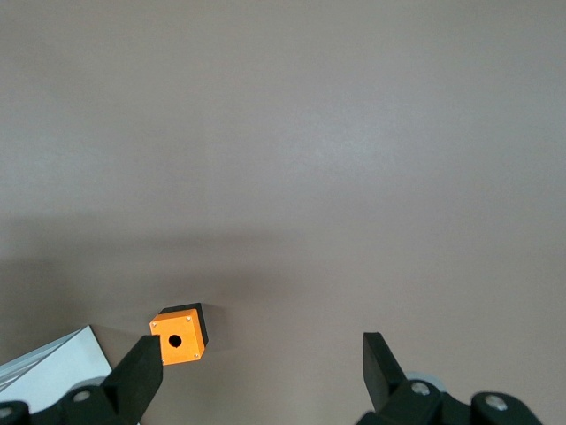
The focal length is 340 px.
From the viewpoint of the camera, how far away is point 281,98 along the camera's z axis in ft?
1.904

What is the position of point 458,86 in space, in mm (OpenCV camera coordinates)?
(293, -216, 574)

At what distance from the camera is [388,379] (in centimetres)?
11.4

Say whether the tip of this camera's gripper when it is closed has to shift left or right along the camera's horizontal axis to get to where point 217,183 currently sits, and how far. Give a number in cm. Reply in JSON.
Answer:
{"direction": "left", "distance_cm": 10.8}

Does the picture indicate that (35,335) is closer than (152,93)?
No

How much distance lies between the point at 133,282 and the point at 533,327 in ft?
2.406

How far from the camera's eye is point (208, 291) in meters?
0.618

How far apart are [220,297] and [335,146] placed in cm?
33.7

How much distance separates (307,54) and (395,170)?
24.7 cm

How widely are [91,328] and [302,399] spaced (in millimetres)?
412

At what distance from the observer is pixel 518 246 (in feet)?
1.977

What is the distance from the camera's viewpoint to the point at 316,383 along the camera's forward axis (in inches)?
25.00

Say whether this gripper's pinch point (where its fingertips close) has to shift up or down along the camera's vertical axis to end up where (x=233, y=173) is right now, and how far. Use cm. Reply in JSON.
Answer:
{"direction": "up", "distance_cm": 12.9}

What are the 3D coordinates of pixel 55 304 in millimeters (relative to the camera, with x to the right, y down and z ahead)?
(-422, 166, 622)

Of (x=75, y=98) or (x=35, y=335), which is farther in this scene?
(x=35, y=335)

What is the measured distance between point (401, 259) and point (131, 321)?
50.3 centimetres

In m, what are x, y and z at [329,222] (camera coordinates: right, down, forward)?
(0.077, 0.015, 0.602)

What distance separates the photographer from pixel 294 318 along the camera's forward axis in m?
0.621

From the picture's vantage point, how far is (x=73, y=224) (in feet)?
1.991

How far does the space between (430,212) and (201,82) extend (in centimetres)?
45.4

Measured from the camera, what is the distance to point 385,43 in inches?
22.39

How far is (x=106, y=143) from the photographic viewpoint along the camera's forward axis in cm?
59.1

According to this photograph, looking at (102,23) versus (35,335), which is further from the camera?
(35,335)

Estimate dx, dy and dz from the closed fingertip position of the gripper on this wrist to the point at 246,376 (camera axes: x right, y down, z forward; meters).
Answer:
(-0.062, 0.243, 0.471)

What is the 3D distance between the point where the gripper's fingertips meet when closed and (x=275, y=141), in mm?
463
